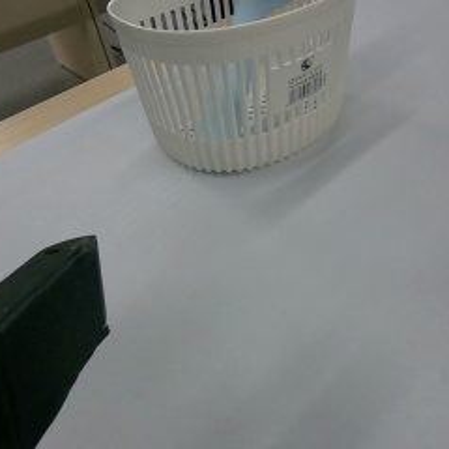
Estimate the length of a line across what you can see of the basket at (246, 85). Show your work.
True span ≈ 13.9 cm
Edges: (137, 86), (345, 86)
Span in the image = 345 - 137 = 208 px
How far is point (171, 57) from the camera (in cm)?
22.0
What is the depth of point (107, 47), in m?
1.65
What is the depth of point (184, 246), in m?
0.24
